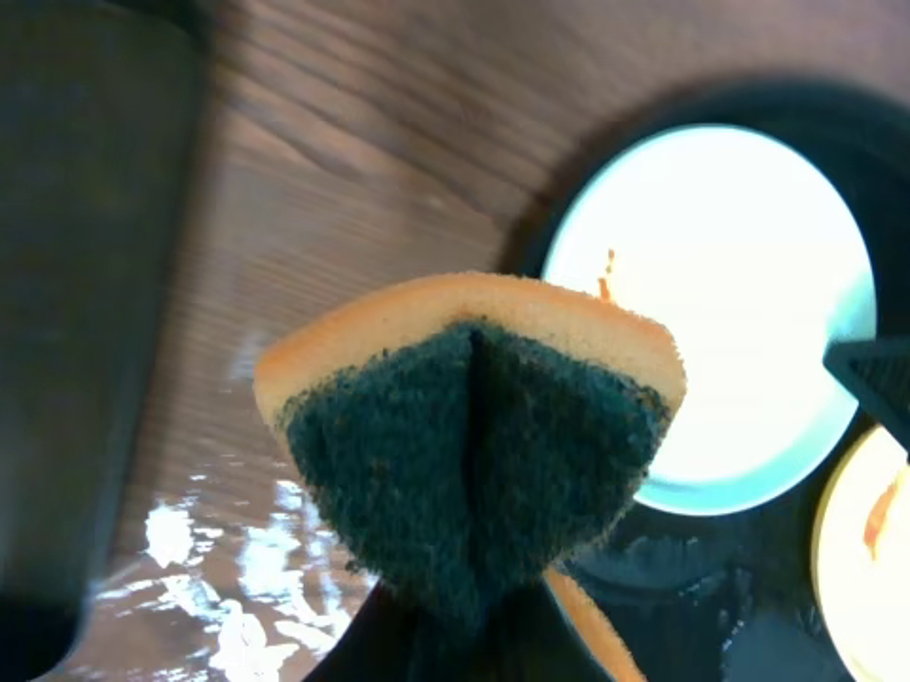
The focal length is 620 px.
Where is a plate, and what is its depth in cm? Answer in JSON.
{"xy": [713, 218], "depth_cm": 31.2}
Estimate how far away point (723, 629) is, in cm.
32.8
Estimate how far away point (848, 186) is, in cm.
33.3
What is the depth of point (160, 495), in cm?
26.7
